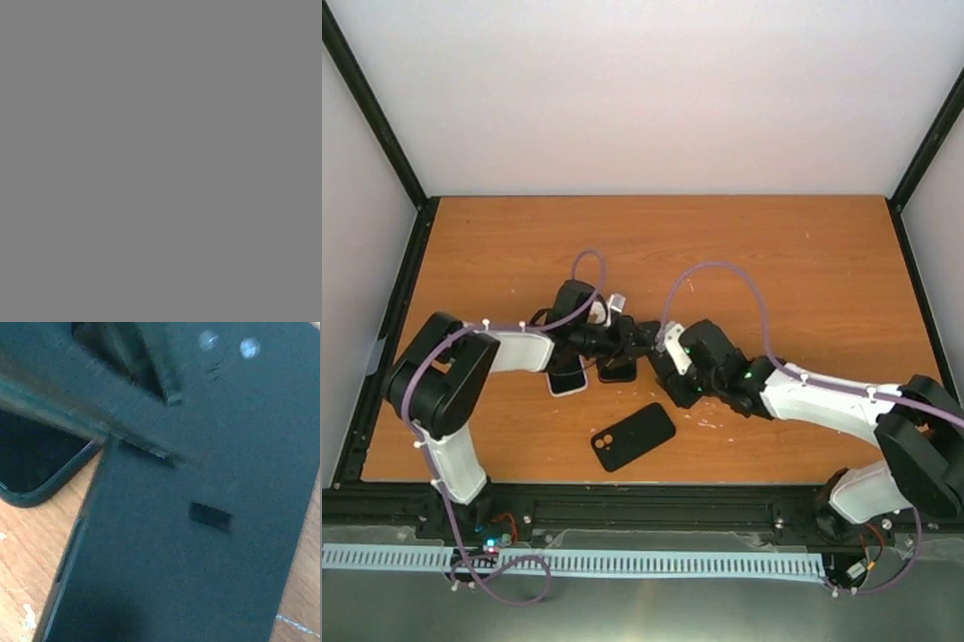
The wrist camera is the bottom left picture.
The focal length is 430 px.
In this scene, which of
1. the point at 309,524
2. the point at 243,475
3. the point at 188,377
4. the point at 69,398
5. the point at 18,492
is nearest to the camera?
the point at 69,398

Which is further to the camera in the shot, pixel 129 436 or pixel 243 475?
pixel 243 475

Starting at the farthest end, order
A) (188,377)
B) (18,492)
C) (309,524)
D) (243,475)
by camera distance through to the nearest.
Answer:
(309,524)
(18,492)
(243,475)
(188,377)

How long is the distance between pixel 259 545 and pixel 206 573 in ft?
0.073

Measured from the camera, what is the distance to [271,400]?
0.141 m

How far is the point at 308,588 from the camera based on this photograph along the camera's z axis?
175mm

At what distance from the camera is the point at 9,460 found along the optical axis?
166 millimetres

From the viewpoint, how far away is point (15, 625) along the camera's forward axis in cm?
15.5

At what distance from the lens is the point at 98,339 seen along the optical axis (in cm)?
12.2

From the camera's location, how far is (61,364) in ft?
0.284

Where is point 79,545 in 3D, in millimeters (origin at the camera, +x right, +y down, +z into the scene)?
(-21, 17, 108)

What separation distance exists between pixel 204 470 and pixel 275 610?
0.178 ft

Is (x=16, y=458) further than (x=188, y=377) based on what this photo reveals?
Yes

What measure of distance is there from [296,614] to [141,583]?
3.31 inches

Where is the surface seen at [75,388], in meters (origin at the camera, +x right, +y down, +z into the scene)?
(-0.018, -0.020, 0.090)

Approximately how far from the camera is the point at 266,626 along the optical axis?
0.140m

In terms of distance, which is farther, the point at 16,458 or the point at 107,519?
the point at 16,458

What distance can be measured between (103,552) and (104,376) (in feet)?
0.146

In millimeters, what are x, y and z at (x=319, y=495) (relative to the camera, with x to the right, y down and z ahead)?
(67, 6, 190)

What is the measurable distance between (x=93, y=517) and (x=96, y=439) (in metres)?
0.022

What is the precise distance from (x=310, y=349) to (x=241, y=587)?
82mm

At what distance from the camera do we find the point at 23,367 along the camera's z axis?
0.081 metres

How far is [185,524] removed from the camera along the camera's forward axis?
12.3cm
